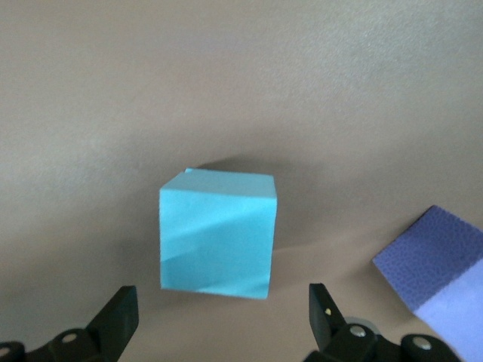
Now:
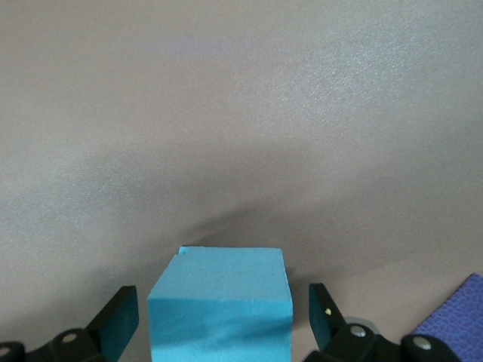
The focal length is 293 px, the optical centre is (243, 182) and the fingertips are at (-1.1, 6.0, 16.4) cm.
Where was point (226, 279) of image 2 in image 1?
[225, 186]
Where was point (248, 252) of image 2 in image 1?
[244, 175]
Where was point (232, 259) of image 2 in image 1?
[230, 177]
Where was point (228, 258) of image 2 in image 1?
[227, 177]
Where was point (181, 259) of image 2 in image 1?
[187, 175]
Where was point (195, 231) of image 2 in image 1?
[200, 158]
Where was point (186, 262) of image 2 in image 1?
[191, 177]
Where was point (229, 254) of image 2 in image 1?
[228, 175]
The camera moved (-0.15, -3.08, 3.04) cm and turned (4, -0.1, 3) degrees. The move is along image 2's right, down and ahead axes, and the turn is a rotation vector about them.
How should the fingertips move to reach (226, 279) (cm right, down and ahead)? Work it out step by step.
Match in image 1: (225, 186)
Lens distortion: small
Without the rotation = (225, 186) rotated by (-4, 0.1, -3) degrees = (226, 207)
Parallax in y = 207 − 279 = -72 px
Pixels from centre = 207 − 182 = 25 px
Depth = (focal length × move down − pixels from centre × move ahead) ÷ parallax = (293 × (-3.08) − 25 × 3.04) ÷ (-72) = (-902.44 − 76) ÷ (-72) = -978.44 ÷ (-72) = 13.6 cm
Right of the camera = (x − centre x) × depth ÷ focal length = (226 − 243) × 13.6 ÷ 293 = -0.8 cm
Down from the camera = (y − centre y) × depth ÷ focal length = (279 − 182) × 13.6 ÷ 293 = 4.5 cm
Offset = (right, down, depth) − fingertips = (-0.8, 4.5, 13.6) − (-1.1, 6.0, 16.4) = (0.3, -1.5, -2.8) cm
Between the fingers? maybe
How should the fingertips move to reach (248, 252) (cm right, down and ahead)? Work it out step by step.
Match in image 1: (244, 175)
Lens distortion: small
Without the rotation = (244, 175) rotated by (-4, 0.1, -3) degrees = (245, 195)
Parallax in y = 195 − 252 = -57 px
Pixels from centre = 195 − 182 = 13 px
Depth = (focal length × move down − pixels from centre × move ahead) ÷ parallax = (293 × (-3.08) − 13 × 3.04) ÷ (-57) = (-902.44 − 39.52) ÷ (-57) = -941.96 ÷ (-57) = 16.5 cm
Right of the camera = (x − centre x) × depth ÷ focal length = (248 − 243) × 16.5 ÷ 293 = 0.3 cm
Down from the camera = (y − centre y) × depth ÷ focal length = (252 − 182) × 16.5 ÷ 293 = 3.9 cm
Offset = (right, down, depth) − fingertips = (0.3, 3.9, 16.5) − (-1.1, 6.0, 16.4) = (1.4, -2.1, 0.1) cm
Between the fingers? no
